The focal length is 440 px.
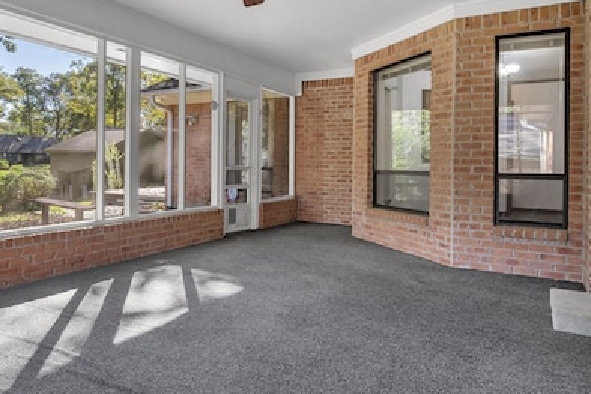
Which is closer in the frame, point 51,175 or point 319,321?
point 319,321

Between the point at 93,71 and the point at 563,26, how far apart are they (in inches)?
193

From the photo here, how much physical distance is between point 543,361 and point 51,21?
4.80 meters

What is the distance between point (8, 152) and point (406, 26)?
4745mm

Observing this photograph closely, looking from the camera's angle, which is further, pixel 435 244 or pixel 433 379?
pixel 435 244

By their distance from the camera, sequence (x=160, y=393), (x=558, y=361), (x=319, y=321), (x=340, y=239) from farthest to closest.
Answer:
(x=340, y=239)
(x=319, y=321)
(x=558, y=361)
(x=160, y=393)

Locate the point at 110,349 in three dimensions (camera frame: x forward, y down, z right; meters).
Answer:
(2.65, 0.92, -1.13)

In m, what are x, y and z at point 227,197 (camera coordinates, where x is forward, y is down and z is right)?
(6.84, 0.00, -1.08)

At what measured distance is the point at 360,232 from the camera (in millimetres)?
6640

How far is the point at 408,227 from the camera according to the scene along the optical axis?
5668mm

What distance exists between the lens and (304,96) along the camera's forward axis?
8.29 meters

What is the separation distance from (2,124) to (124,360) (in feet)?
8.65

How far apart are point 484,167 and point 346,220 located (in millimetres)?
3501

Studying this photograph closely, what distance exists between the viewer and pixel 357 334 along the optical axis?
303 centimetres

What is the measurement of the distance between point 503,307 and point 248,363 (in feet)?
7.24

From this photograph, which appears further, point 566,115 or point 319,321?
point 566,115

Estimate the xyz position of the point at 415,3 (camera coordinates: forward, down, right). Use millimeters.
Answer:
(4783, -2151, 1320)

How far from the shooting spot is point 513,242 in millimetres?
4742

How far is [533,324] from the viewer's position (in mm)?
3308

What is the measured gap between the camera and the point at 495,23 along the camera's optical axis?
467 cm

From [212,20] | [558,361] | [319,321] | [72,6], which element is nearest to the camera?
[558,361]

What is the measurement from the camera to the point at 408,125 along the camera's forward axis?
6.00 m

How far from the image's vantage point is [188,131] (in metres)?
6.11
